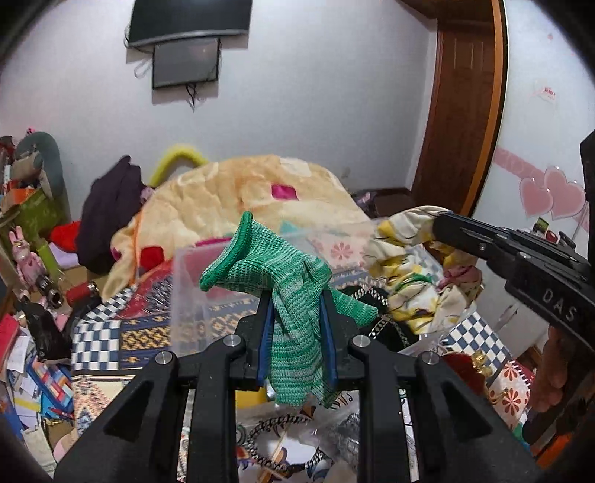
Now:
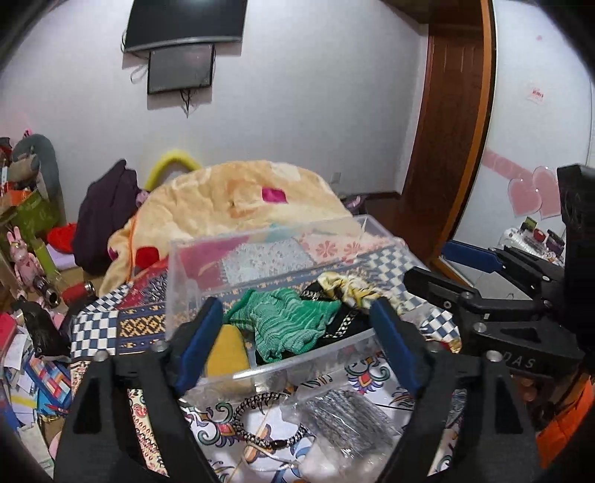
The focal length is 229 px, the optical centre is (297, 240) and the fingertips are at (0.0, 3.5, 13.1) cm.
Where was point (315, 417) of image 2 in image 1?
[335, 441]
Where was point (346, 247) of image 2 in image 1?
[362, 249]
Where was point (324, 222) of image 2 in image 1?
[336, 221]
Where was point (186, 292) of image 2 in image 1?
[192, 301]
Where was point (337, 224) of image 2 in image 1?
[349, 223]
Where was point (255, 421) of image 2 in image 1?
[270, 445]
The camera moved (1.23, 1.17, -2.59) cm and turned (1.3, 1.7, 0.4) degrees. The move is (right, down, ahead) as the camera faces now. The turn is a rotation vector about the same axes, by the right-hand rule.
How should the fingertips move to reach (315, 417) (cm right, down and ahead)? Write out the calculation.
Same point in image 1: (335, 441)
Lens distortion: too large to triangulate
Depth by eye ≈ 13.3 cm
Right of the camera ≈ 1.3 cm
Down from the camera ≈ 13.2 cm
From the fingertips = (right, down, depth) - fingertips = (1.3, 13.2, 13.3) - (0.0, 3.5, 13.1) = (1.3, 9.7, 0.2) cm
Would the fingertips close on that exact spot? no
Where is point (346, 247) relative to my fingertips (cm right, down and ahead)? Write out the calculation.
Same point in image 1: (362, 249)
Lens distortion: small
Corrected for the turn = (362, 249) rotated by (-1.3, -1.7, -0.4) degrees = (355, 254)
Parallax in x = 355 - 346 = 9 px, too small to triangulate
Depth by eye ≈ 32.8 cm
Right of the camera = (x - centre x) × depth / focal length = (346 - 297) × 32.8 / 229 = 7.0 cm
Down from the camera = (y - centre y) × depth / focal length = (247 - 240) × 32.8 / 229 = 1.0 cm
From the fingertips = (right, down, depth) - fingertips = (7.0, 1.0, 32.8) - (0.0, 3.5, 13.1) = (7.0, -2.5, 19.7) cm
Would the fingertips close on that exact spot? no
